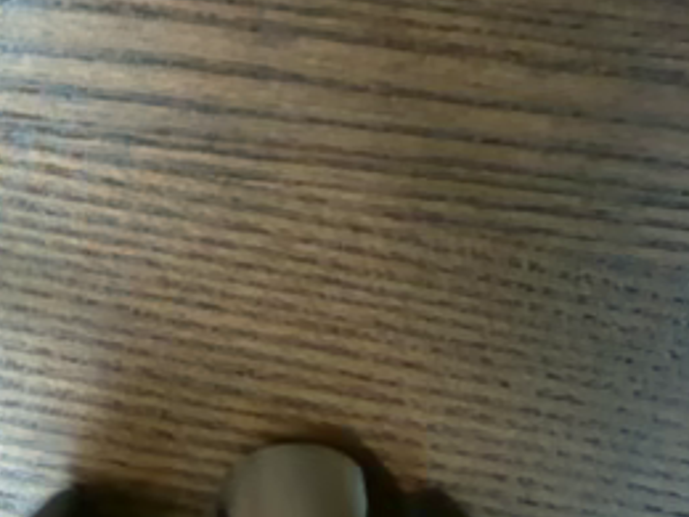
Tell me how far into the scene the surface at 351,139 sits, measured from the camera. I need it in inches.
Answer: 3.4 inches.
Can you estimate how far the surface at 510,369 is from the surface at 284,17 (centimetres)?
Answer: 4.5 centimetres.
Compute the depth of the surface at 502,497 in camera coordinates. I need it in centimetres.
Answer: 10.1 centimetres.
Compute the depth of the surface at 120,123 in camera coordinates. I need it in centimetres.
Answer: 8.5 centimetres.
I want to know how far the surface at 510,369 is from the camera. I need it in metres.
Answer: 0.097 metres.
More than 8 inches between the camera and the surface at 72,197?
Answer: No.
